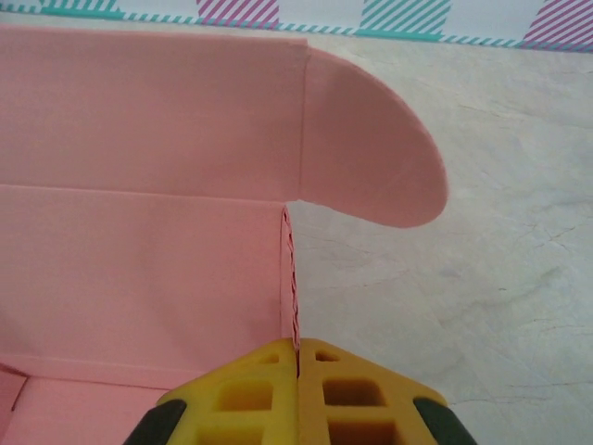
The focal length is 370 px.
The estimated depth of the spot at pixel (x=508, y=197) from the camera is 26.8 centimetres.
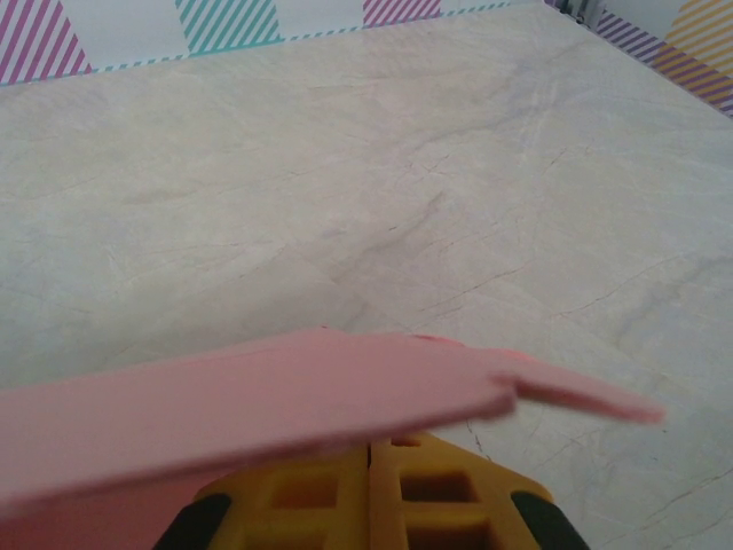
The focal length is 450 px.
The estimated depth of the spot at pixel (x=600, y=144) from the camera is 31.0 centimetres.
